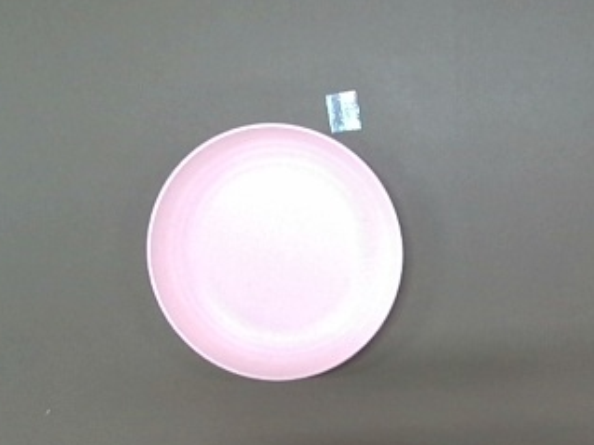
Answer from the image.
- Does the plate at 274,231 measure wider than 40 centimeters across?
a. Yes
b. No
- b
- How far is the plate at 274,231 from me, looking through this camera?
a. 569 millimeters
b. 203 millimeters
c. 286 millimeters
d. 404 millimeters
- a
